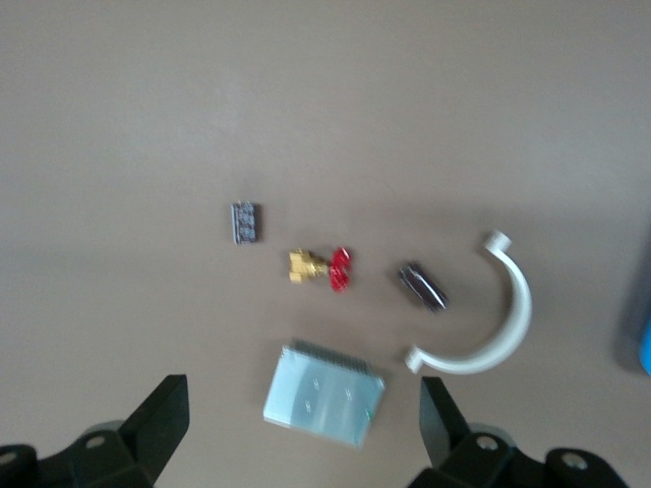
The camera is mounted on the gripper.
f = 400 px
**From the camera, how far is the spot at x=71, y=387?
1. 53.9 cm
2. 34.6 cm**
1. 53.9 cm

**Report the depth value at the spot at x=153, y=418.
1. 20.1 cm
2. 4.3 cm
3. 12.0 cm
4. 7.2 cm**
3. 12.0 cm

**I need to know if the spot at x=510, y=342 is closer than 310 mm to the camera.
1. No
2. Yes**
1. No

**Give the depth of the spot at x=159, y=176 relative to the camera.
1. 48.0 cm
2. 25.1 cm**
1. 48.0 cm

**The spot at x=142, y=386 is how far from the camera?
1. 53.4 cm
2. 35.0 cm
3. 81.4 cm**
1. 53.4 cm

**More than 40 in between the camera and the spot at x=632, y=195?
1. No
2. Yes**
1. No

